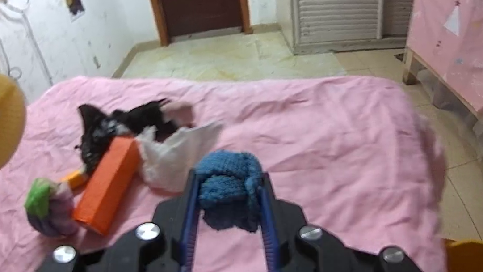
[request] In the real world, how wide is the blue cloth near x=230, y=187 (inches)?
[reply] I'd estimate 1.0 inches.
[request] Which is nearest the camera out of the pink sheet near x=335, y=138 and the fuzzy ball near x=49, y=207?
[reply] Looks like the fuzzy ball.
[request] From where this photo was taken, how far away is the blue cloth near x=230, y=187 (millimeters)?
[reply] The camera is 105 millimeters from the blue cloth near x=230, y=187.
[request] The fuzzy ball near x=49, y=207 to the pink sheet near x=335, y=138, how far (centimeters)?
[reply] I get 25.0 centimeters.
